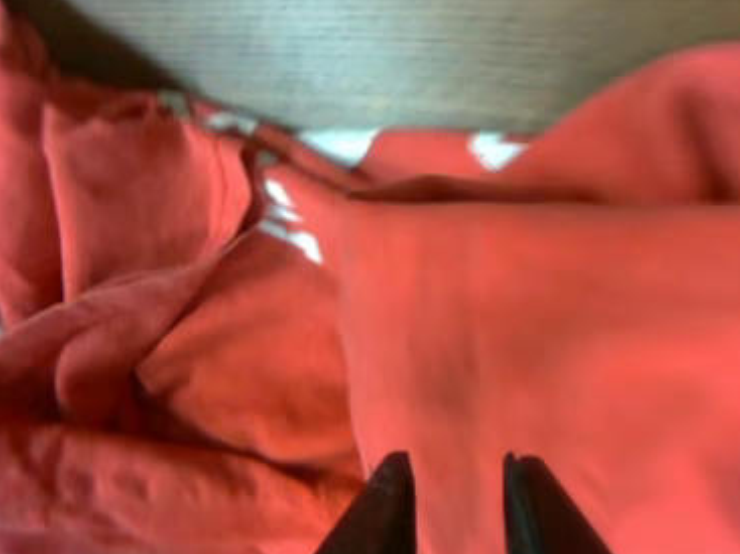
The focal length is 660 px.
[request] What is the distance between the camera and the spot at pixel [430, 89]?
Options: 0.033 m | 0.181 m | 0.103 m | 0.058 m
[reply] 0.181 m
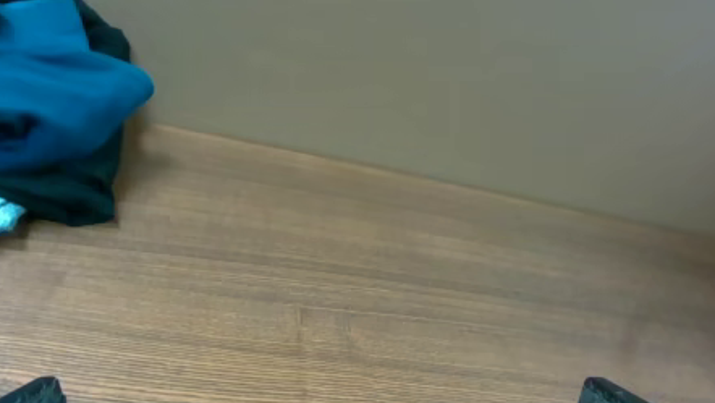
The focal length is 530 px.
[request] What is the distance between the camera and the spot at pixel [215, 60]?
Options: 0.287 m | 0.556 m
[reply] 0.556 m
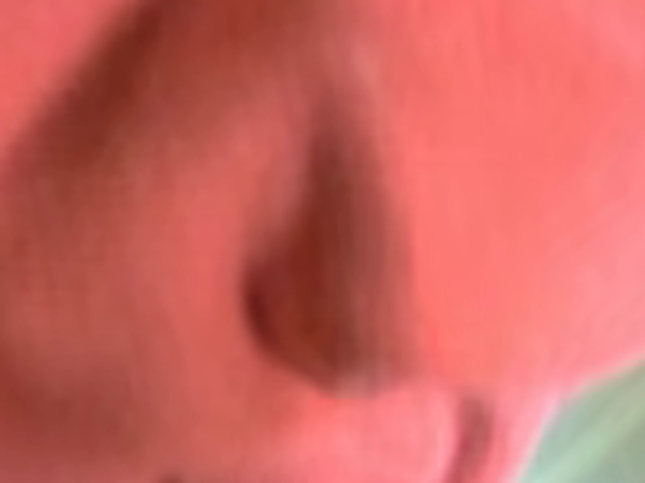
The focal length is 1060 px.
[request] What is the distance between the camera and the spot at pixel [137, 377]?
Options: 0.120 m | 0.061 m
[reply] 0.120 m
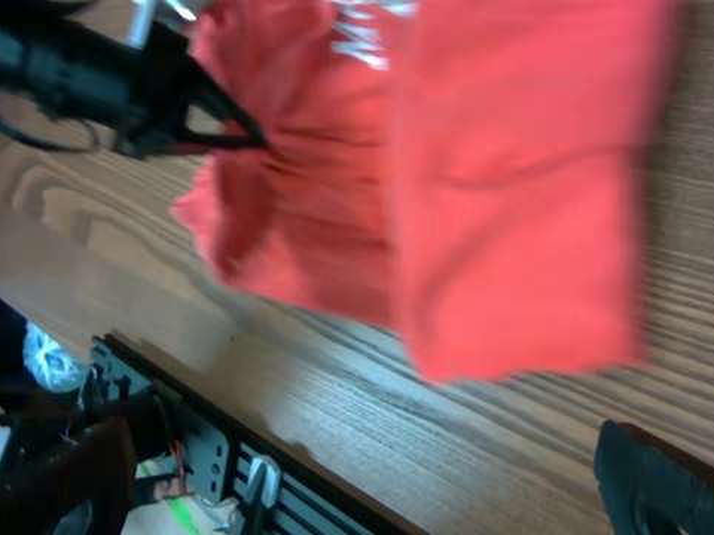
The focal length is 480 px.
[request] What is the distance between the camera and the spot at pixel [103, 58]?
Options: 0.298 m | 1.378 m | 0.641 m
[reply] 0.298 m
